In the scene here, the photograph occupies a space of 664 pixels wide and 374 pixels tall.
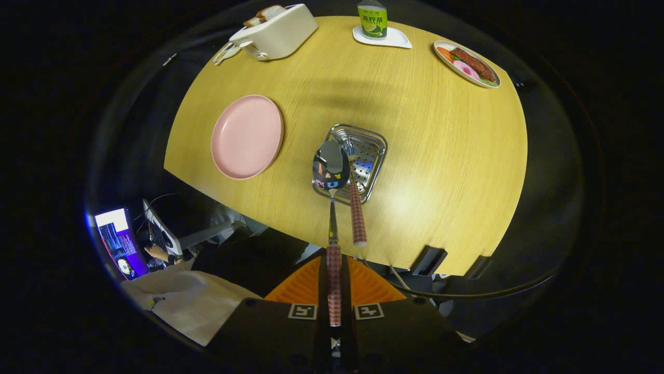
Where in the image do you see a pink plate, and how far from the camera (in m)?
(247, 136), 0.308 m

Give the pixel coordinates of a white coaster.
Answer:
[397, 39]

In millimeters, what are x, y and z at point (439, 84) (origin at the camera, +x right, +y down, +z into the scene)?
(210, -256, 224)

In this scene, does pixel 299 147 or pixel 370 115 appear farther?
pixel 299 147

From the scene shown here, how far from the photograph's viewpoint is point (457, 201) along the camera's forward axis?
0.855 ft

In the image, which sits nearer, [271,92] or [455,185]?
[455,185]

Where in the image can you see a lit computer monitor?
[115, 236]

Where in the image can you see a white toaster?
[275, 32]

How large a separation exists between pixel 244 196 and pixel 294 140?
7.03 inches

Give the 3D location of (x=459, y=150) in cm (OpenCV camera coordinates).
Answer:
(22.9, -9.3, 24.5)

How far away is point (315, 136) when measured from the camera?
291 millimetres

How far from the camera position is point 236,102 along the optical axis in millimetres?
272

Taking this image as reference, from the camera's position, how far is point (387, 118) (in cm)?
26.3

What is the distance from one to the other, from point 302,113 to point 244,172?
182 millimetres

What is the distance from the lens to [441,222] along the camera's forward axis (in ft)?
0.895

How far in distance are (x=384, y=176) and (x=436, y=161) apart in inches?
4.02

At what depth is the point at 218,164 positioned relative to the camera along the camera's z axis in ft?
1.026

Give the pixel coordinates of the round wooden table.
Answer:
(415, 156)

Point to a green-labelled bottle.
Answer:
[372,18]

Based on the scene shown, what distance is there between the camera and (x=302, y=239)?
33.2 cm

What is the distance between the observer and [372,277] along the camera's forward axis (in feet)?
0.342

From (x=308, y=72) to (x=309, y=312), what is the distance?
42.0 cm

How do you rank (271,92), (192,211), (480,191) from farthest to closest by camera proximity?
(192,211), (271,92), (480,191)
